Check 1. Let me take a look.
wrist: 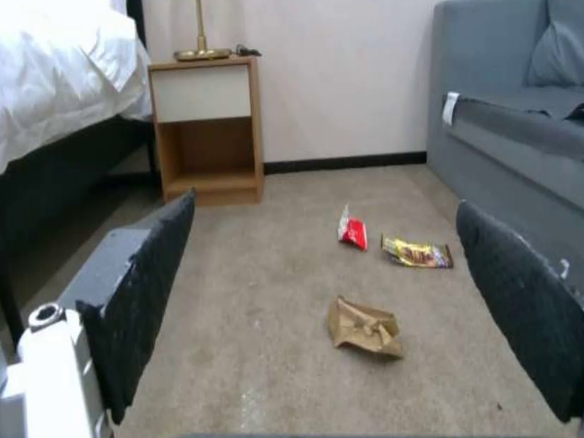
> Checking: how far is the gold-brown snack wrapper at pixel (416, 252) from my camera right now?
103.3 cm
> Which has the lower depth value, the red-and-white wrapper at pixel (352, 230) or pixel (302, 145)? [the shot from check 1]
the red-and-white wrapper at pixel (352, 230)
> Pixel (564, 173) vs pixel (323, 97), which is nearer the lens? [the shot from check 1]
pixel (564, 173)
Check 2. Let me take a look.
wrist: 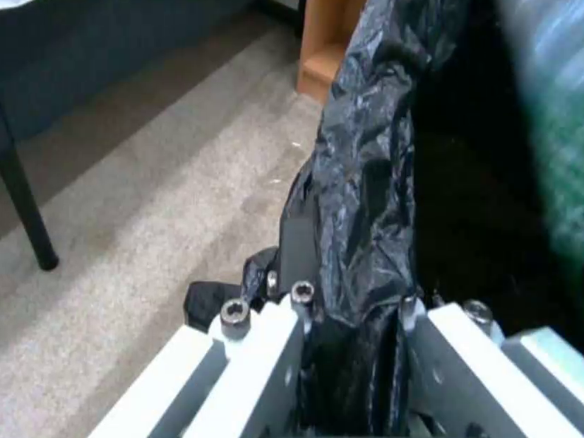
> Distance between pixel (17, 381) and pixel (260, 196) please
45.5 cm
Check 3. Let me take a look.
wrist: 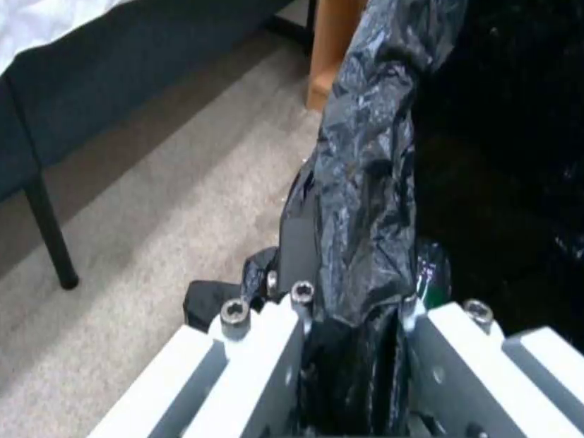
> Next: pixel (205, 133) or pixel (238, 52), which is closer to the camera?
pixel (205, 133)
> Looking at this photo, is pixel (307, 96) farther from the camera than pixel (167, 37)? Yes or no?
yes
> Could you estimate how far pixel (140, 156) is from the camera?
81.4 cm
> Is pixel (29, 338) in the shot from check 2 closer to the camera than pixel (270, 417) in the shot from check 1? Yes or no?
yes
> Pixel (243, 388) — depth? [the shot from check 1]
70.1 cm
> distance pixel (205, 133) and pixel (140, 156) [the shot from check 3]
16.4 cm
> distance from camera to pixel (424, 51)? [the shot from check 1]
162.1 cm
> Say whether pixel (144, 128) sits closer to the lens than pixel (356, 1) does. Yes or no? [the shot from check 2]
yes
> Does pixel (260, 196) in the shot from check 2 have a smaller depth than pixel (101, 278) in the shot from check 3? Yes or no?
no
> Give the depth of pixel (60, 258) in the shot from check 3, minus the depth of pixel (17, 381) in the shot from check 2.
8.8 cm
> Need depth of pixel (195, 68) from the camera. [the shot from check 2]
100.3 cm
